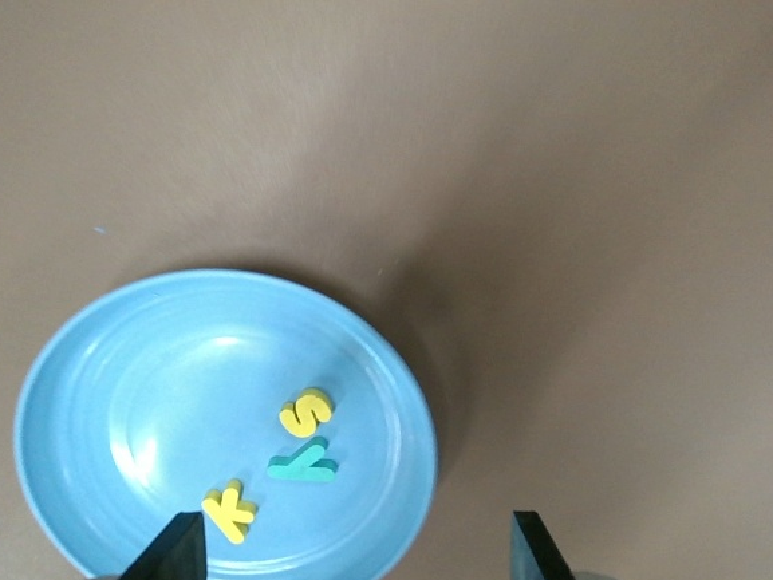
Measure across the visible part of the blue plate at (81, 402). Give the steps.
True size ≈ 19.8 cm
Opposite edges: (35, 360), (419, 530)
Size in pixels = √((419 − 35)² + (530 − 360)²) = 420 px
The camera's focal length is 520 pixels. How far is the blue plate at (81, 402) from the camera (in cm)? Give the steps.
Distance = focal length × true size ÷ size in pixels = 520 × 19.8 ÷ 420 = 24.5 cm
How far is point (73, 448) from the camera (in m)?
0.257
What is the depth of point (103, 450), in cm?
26.1
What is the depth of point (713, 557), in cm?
31.2
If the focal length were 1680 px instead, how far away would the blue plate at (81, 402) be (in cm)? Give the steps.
Distance = focal length × true size ÷ size in pixels = 1680 × 19.8 ÷ 420 = 79.2 cm
